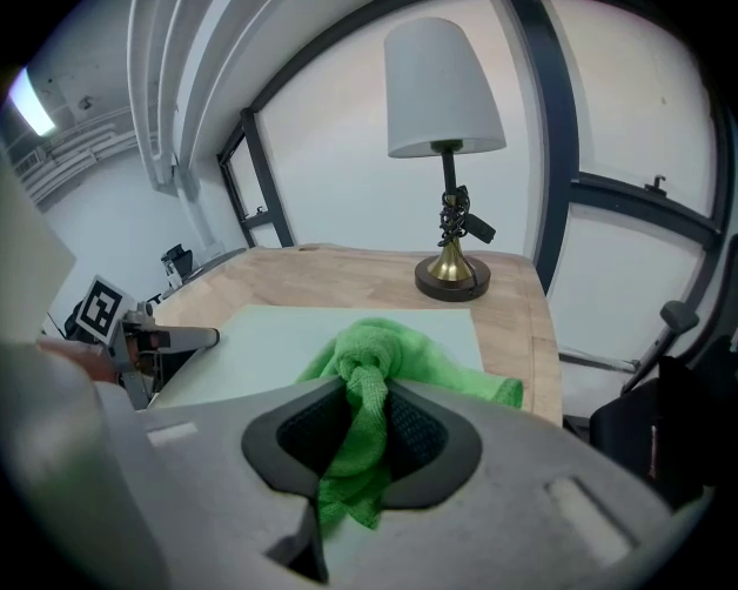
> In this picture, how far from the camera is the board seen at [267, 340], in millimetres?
It's roughly 188 millimetres from the lens.
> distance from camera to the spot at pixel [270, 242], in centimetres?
Approximately 162.7 centimetres.
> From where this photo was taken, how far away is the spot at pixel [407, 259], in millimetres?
Roughly 407 millimetres.
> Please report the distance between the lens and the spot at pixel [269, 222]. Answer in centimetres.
Looks like 142.9 centimetres.
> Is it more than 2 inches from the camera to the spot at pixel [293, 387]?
Yes.
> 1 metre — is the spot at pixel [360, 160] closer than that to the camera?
Yes.
